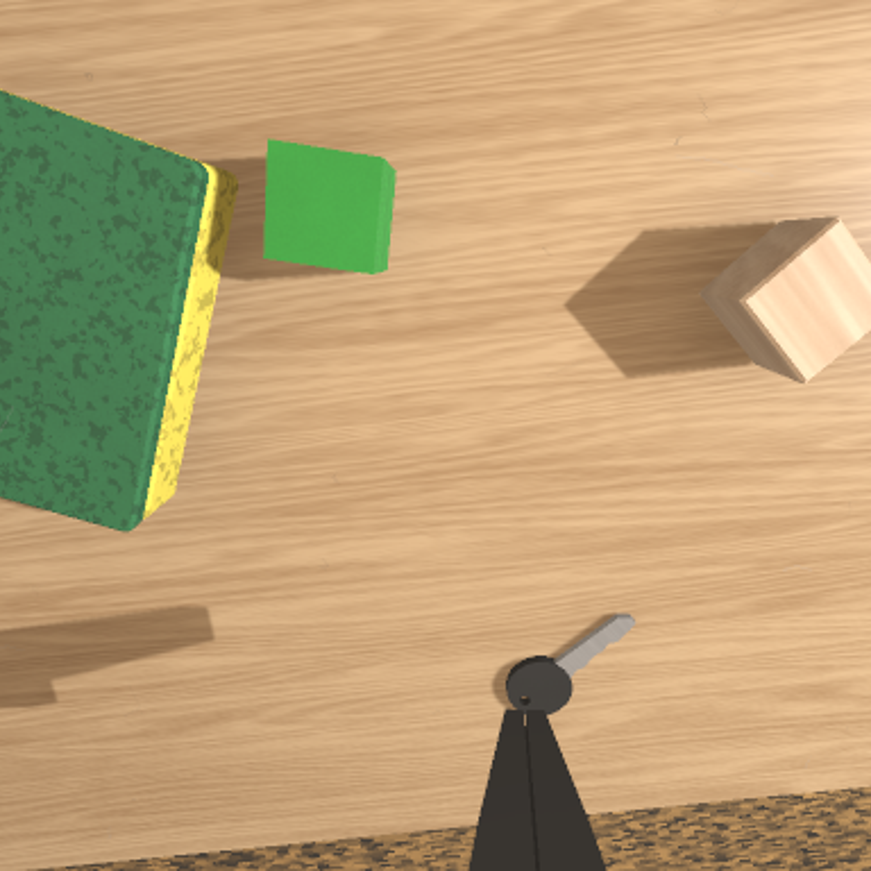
Query: does the key fall within 4 cm of gripper tips
Reply YES or NO.
Result: NO
Query: Compute the distance from the fingertips to the cube @ x=799, y=296. Measure in centimetres.
Result: 12.0
Query: For alignment with the block @ x=327, y=207, how should the TCP move across and up or down in its own frame in centimetres? Use signs: + is right and down.
Result: [-4.5, -11.0]
Query: Left of the end effector or right of it, where's the sponge @ x=51, y=300?
Result: left
Query: How do I reposition the tool tip sideways and up or down so it's aimed at pixel x=615, y=774 in centimetres? Count right and down as positive.
Result: [4.0, 8.9]
Query: Which way must you shift to be aligned with pixel x=30, y=795: left or right?
Result: left
